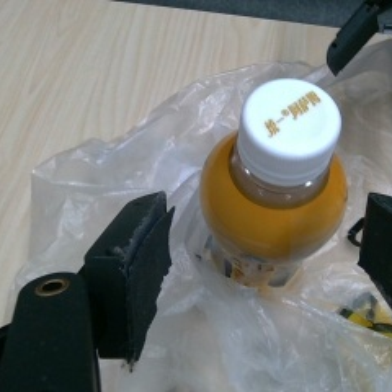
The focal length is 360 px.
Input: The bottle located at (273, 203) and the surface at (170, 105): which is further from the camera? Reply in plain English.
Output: The surface at (170, 105) is more distant.
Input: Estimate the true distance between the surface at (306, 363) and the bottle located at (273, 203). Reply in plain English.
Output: Best guess: 10.3 cm.
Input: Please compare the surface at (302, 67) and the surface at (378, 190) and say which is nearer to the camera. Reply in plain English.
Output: Going with the surface at (378, 190).
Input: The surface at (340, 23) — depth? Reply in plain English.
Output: Looks like 118.2 cm.
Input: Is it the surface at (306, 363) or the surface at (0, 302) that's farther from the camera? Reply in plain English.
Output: That would be the surface at (0, 302).
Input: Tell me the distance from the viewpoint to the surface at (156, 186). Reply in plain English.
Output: It's about 27.4 cm away.
